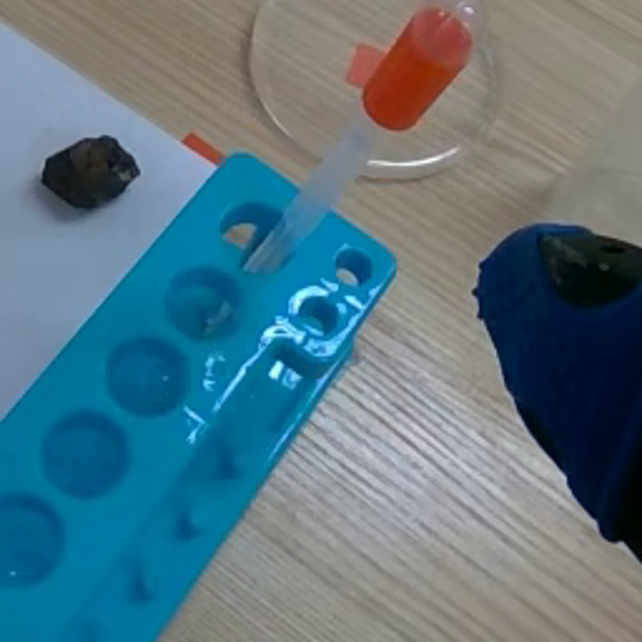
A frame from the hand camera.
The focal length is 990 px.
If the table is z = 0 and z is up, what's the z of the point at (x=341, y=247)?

72 millimeters

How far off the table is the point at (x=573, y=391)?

193 millimeters

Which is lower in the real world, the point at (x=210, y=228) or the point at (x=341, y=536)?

The point at (x=341, y=536)

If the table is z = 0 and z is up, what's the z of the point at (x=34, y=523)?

70 millimeters

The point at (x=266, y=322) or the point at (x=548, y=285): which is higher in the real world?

The point at (x=548, y=285)

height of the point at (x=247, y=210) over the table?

72 millimeters

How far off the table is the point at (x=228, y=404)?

69 millimeters

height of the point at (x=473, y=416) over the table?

0 millimeters

